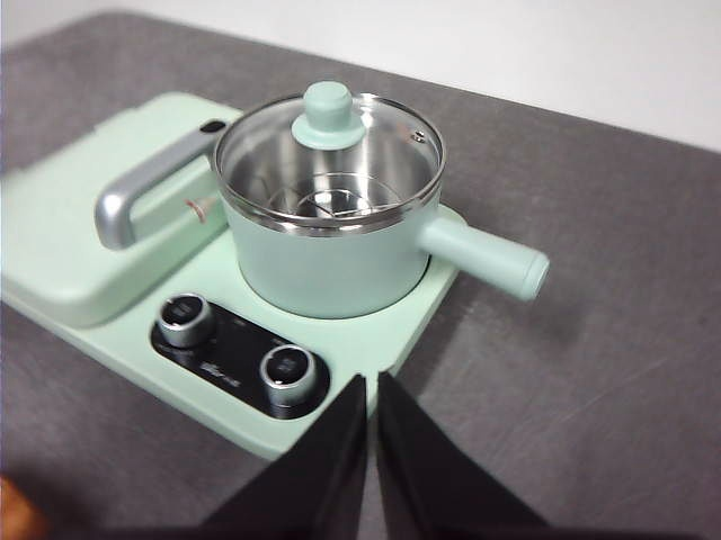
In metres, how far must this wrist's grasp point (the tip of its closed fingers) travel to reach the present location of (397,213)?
0.199

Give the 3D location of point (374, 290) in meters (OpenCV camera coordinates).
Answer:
(0.003, 0.016, 0.350)

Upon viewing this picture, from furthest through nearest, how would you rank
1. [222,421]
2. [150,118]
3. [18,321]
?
[150,118]
[18,321]
[222,421]

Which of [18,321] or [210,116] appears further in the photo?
[210,116]

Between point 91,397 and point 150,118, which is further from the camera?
point 150,118

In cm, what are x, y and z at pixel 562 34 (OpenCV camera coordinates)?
(23.7, -28.9, 62.8)

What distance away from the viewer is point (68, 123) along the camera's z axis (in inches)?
25.42

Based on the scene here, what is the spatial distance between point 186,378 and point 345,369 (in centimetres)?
10.2

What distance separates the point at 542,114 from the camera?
26.65 inches

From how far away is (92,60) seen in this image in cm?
78.1

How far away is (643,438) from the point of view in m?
0.360

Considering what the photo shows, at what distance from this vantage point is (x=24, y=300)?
0.361 metres

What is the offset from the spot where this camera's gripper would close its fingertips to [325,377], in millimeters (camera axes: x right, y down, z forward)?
(-30, 41, 202)

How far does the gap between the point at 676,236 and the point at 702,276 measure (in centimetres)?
5.3

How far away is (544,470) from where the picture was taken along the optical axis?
0.343m

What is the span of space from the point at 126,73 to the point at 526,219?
61.1cm

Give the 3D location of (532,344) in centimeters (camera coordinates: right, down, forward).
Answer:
(13.3, 6.3, 41.5)

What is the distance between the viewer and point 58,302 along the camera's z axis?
33.5 cm

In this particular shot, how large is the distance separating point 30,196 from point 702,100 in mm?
698

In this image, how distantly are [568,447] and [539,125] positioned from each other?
439 millimetres

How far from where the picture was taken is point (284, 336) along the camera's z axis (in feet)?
1.152

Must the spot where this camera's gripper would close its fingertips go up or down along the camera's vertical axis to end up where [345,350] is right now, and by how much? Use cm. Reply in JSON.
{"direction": "down", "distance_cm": 2.6}

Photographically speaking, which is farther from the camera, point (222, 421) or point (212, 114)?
point (212, 114)

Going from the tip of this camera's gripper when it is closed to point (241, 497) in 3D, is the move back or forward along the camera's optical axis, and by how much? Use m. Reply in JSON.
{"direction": "back", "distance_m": 0.050}

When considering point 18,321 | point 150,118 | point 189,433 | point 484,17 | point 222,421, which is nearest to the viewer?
point 222,421

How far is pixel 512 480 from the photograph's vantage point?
0.338 metres

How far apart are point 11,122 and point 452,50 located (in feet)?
1.917
